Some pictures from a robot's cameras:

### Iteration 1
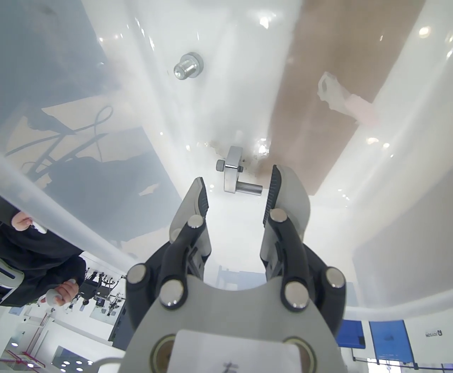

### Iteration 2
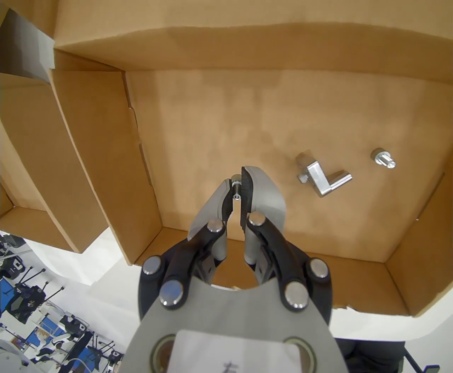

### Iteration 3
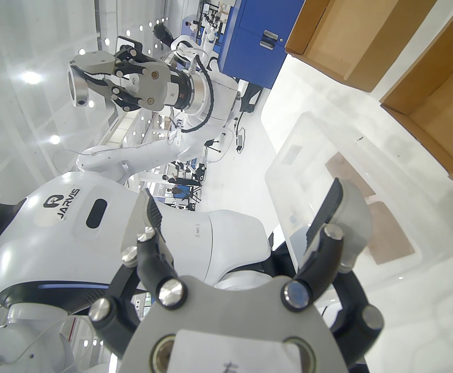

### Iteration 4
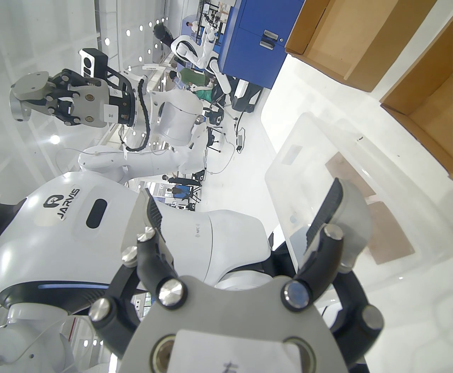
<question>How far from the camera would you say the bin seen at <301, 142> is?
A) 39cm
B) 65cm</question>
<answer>A</answer>
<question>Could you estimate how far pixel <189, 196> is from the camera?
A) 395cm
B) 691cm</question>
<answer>A</answer>
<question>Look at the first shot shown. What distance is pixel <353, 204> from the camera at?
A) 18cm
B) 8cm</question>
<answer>A</answer>
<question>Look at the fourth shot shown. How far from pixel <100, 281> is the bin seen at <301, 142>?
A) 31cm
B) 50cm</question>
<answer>B</answer>
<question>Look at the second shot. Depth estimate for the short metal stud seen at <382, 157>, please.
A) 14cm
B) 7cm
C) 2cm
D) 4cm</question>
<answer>A</answer>
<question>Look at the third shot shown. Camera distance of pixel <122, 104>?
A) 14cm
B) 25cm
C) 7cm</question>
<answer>B</answer>
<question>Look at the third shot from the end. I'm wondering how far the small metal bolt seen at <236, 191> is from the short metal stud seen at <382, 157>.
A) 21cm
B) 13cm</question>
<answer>B</answer>
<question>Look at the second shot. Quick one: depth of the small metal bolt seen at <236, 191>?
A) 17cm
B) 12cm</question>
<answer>B</answer>
